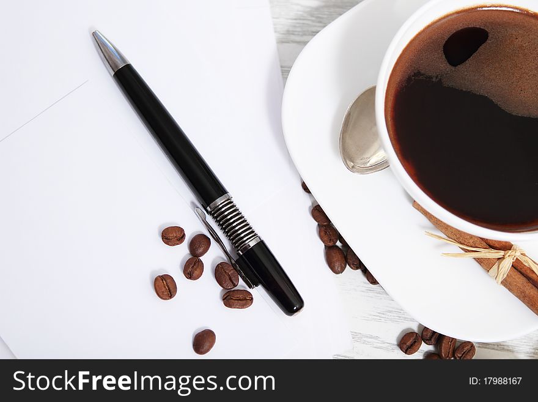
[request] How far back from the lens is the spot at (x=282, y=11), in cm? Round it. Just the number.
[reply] 32
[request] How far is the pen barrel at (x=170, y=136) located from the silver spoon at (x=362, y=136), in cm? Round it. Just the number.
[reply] 8
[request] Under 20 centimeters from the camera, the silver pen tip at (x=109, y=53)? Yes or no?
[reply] No.
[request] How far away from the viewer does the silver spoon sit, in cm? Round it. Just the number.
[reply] 28
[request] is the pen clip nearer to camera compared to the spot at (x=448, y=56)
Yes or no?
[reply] No.
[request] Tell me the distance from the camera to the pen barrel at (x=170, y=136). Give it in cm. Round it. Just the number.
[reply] 30
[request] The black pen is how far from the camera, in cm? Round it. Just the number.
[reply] 30
